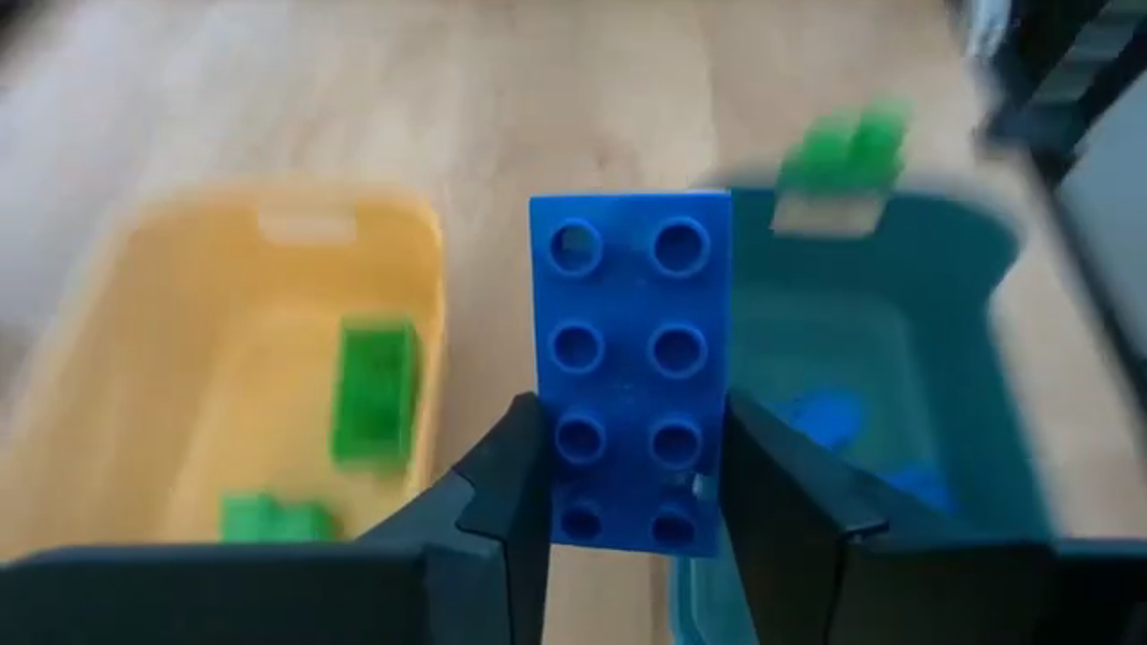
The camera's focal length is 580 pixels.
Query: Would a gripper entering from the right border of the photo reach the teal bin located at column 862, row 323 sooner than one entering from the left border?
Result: yes
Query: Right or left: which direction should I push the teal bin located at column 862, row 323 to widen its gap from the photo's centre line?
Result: right
